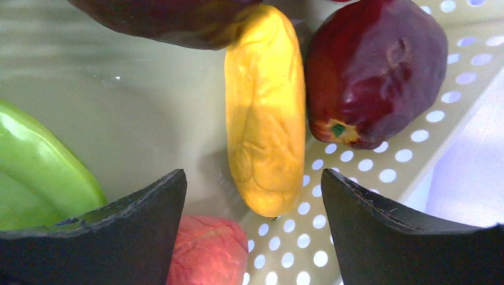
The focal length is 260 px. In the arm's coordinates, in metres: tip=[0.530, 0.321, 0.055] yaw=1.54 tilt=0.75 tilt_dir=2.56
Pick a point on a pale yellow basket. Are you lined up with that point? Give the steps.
Pale yellow basket: at (121, 91)
Going straight down, the gripper lands at: (253, 172)
Gap right in the picture: about -0.063 m
Gap up in the picture: about 0.046 m
Picture right, in the arm's axes = (cos(yaw), sin(yaw)) = (cos(1.54), sin(1.54)) = (0.031, 1.000)
Picture up, in the arm's axes = (-sin(yaw), cos(yaw)) = (-1.000, 0.031)
Move = gap right * picture right + gap up * picture up = -0.063 * (0.031, 1.000) + 0.046 * (-1.000, 0.031) = (-0.048, -0.062) m
Goal = tip + move = (0.530, 0.321) + (-0.048, -0.062) = (0.482, 0.259) m
Distance to move = sqrt((-0.048)^2 + (-0.062)^2) = 0.078 m
Lined up (within 0.02 m)? 0.078 >= 0.02, so no
